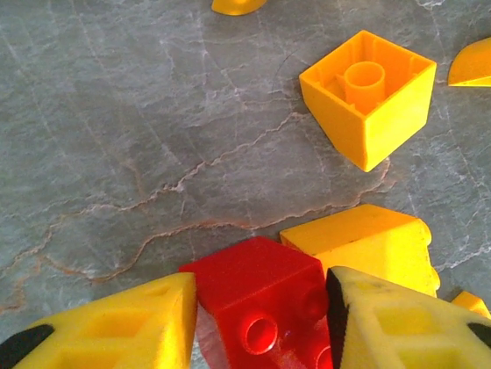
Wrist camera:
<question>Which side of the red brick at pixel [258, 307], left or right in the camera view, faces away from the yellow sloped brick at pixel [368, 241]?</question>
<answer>Left.</answer>
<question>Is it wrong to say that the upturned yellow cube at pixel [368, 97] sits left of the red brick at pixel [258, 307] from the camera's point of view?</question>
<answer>Yes.</answer>
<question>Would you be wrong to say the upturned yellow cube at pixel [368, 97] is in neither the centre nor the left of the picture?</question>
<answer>No.</answer>
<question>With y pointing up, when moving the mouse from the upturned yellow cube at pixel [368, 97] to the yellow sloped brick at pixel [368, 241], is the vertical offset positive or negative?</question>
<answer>Negative.</answer>
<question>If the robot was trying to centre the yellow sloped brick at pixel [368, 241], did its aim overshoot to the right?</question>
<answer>No.</answer>
